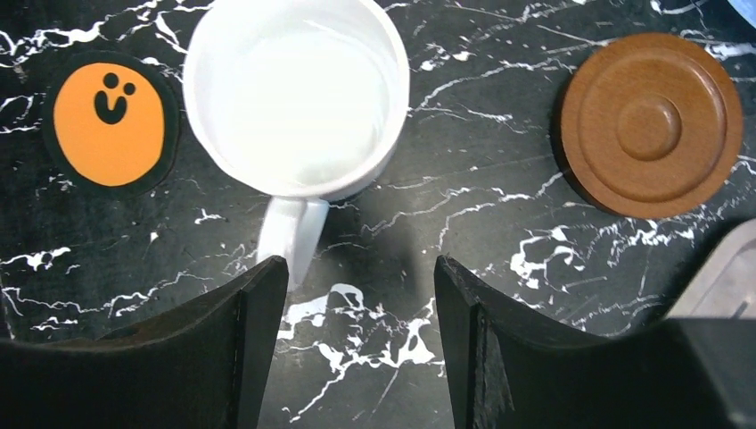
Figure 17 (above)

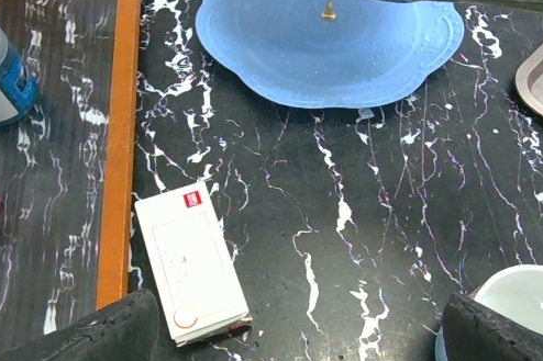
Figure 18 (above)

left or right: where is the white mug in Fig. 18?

Right.

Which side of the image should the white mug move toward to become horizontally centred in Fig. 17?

Right.

